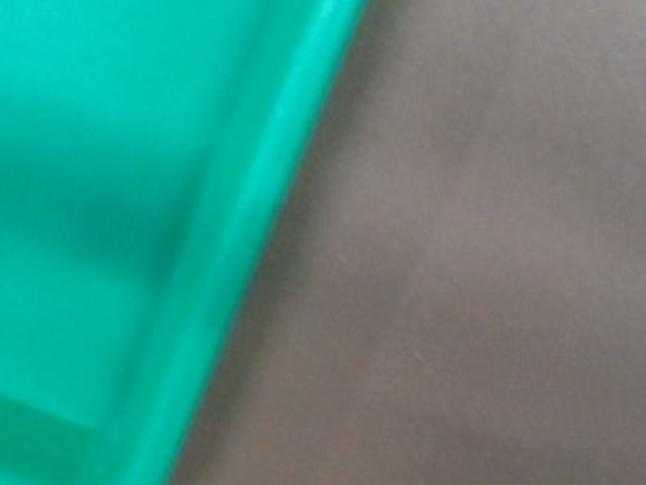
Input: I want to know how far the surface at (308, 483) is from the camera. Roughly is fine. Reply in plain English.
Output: 30 cm from the camera.
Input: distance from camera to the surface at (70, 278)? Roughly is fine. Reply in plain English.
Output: 29 cm, roughly.
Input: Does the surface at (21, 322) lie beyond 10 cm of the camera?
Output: Yes.
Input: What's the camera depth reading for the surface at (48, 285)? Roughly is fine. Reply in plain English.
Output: The depth is 29 cm.
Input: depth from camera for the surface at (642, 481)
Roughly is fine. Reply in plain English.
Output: The surface at (642, 481) sits about 30 cm away.
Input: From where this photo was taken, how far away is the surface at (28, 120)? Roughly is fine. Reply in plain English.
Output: Estimated at 27 cm.
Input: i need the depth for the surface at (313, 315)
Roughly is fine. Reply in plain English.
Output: Maybe 29 cm.
